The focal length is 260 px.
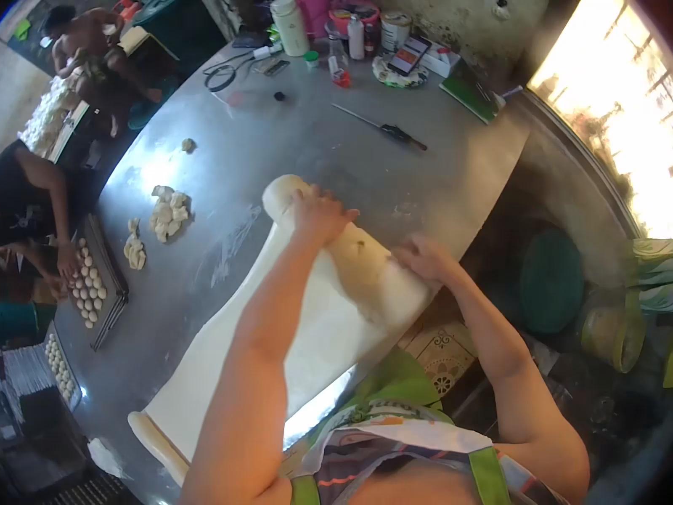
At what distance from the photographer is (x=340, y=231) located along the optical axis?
0.52 m

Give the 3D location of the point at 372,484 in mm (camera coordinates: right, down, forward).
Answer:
(41, 235, 182)

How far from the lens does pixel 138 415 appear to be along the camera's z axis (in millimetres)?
557

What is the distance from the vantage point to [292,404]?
54.5 centimetres

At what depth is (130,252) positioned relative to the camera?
631 mm

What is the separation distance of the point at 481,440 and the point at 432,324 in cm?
125.3

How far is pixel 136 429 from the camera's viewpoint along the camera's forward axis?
1.702 ft

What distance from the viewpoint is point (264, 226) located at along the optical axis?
0.64 m

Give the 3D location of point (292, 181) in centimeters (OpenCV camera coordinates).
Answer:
(-9.5, -15.5, 54.5)

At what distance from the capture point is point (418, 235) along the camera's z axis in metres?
0.56

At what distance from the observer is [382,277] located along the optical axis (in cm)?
49.5

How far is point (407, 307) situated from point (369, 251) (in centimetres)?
13.5

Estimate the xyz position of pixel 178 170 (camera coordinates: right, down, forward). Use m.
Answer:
(-0.498, -0.265, 0.682)

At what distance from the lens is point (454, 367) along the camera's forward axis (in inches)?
53.07
